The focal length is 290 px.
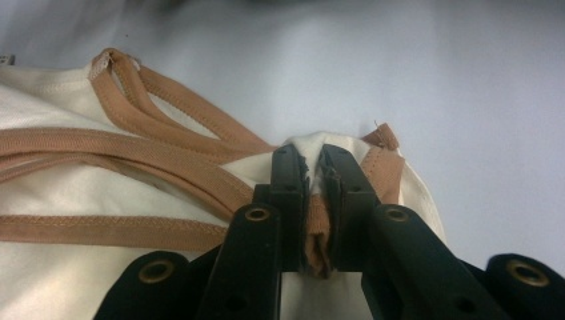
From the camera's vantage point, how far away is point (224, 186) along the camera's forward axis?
0.320 ft

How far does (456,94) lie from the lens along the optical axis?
0.137 meters

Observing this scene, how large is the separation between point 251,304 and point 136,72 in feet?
0.391

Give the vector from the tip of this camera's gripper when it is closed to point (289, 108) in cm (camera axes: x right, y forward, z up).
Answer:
(-0.6, 2.4, 3.2)

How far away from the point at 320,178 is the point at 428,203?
5.6cm

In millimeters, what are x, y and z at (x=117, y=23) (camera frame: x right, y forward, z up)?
(-90, 156, 75)

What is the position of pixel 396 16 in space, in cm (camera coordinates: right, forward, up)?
(5.9, 14.9, 7.5)

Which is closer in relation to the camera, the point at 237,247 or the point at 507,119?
the point at 237,247

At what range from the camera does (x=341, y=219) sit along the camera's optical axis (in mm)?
76

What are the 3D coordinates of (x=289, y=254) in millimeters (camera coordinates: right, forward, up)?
(2, 77, -25)

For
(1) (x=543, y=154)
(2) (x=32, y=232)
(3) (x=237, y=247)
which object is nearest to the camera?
(3) (x=237, y=247)

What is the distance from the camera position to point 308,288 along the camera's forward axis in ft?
0.271

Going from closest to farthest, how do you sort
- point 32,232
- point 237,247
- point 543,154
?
point 237,247 < point 32,232 < point 543,154

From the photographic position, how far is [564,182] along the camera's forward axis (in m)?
0.124

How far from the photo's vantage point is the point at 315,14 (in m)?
0.152

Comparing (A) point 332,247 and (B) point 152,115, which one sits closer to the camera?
(A) point 332,247

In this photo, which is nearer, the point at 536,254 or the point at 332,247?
the point at 332,247

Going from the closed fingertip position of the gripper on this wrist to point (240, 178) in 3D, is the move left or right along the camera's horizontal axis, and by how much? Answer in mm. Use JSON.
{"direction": "left", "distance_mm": 24}

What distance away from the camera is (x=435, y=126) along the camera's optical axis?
0.437 feet

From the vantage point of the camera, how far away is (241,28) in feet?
0.497

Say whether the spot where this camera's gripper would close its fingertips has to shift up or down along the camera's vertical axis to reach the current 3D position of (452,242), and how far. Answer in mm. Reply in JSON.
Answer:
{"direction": "down", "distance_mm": 26}

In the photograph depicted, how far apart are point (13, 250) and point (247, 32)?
0.132 metres

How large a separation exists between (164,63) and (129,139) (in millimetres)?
59

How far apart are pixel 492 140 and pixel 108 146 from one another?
6.38 inches

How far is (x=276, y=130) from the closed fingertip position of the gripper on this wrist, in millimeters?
33

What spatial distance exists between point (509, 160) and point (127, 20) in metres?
0.202

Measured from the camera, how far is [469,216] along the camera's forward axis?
12.1 centimetres
